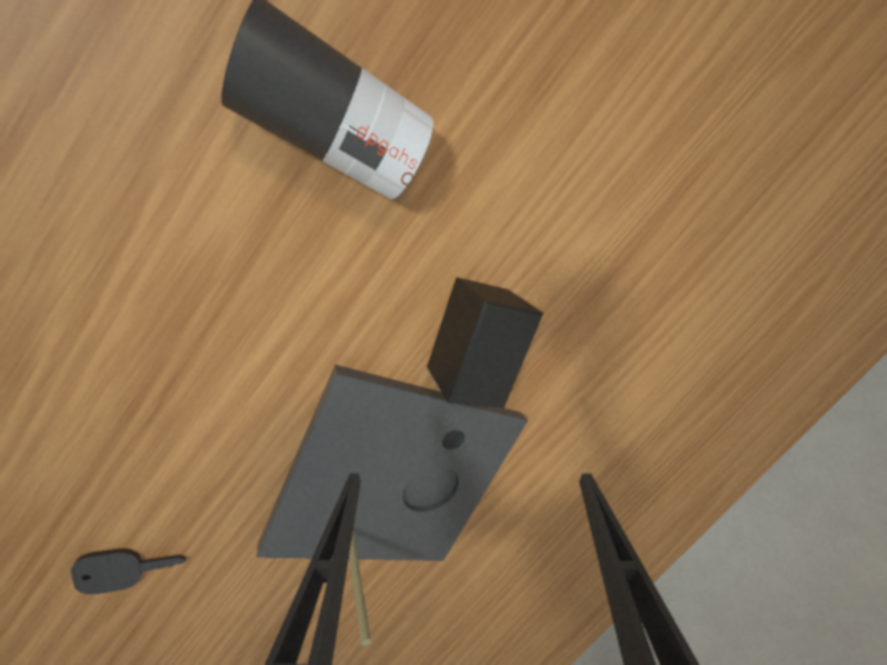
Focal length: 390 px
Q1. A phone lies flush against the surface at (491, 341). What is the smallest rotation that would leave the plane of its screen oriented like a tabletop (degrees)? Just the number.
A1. 0

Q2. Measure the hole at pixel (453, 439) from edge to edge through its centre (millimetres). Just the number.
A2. 14

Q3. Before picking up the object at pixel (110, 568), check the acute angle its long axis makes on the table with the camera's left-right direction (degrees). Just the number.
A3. 12

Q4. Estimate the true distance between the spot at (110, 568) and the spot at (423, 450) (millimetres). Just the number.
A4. 165

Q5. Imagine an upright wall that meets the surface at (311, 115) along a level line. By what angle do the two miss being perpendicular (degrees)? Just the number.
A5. 22

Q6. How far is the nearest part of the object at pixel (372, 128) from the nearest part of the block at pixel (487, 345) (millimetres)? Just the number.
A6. 52

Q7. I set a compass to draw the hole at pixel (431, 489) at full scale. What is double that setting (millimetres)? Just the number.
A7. 36

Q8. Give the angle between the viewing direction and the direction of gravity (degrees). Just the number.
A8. 32

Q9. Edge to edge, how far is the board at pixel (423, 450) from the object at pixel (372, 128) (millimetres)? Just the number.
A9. 84

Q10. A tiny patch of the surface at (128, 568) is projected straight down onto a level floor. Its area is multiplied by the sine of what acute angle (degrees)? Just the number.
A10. 90

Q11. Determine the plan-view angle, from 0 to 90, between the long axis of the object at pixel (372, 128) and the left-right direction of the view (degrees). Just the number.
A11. 30

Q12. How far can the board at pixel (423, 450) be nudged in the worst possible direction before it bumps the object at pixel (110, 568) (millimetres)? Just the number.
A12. 35

